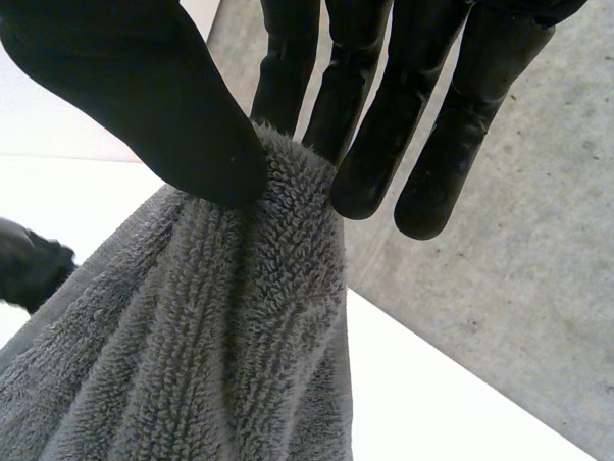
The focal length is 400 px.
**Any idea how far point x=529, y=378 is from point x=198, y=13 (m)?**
They're about 0.964 m apart.

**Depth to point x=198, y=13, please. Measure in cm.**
It's roughly 87.4 cm from the lens.

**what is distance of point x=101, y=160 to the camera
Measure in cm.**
The depth is 83.4 cm.

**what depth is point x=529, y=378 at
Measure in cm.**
That's 65.8 cm.

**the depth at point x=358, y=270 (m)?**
Its depth is about 0.786 m.

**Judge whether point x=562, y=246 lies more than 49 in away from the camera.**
no

